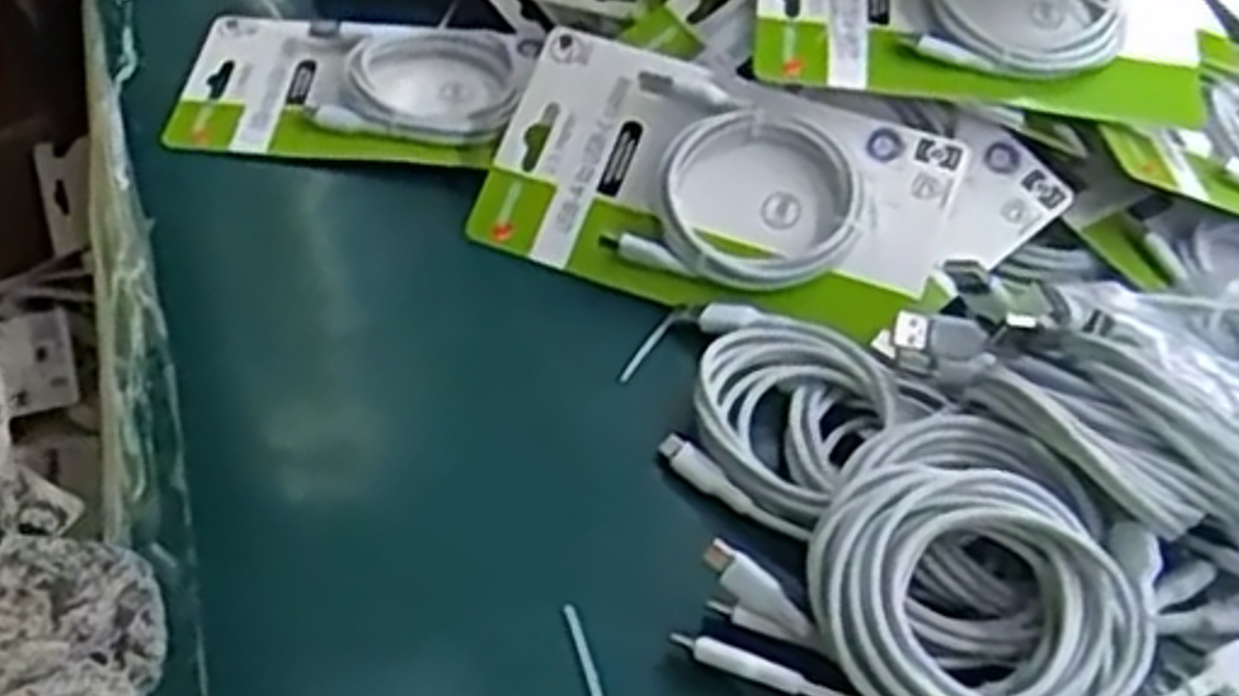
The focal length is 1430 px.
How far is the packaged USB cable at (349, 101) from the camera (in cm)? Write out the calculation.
Opposite edges: (183, 84), (518, 101)
Actual size: about 15.0 cm
Apparent size = sqrt((518 - 183)^2 + (101 - 84)^2) = 335 px
Distance from the camera = focal length * actual size / apparent size = 1430 * 15.0 / 335 = 64.0 cm
